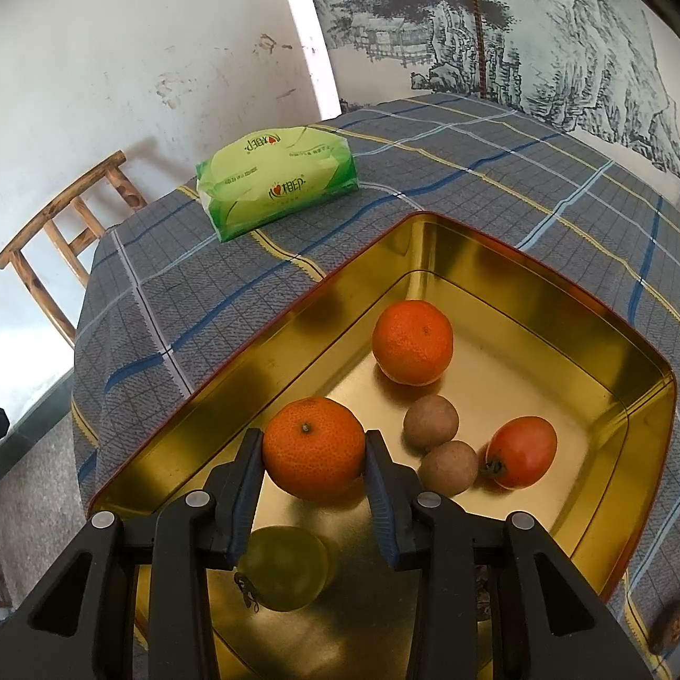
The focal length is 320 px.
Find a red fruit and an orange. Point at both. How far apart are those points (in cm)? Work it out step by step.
Red fruit: at (523, 447), depth: about 10.5 cm
Orange: at (314, 440), depth: about 10.4 cm
Gap in the image plane: about 8.5 cm
Depth gap = 10.5 - 10.4 = 0.1 cm
Straight-line distance = sqrt(gap in the image plane^2 + depth gap^2) = sqrt(8.5^2 + 0.1^2) = 8.5 cm
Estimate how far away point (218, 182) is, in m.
0.23
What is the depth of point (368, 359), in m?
0.17
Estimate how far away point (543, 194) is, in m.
0.23
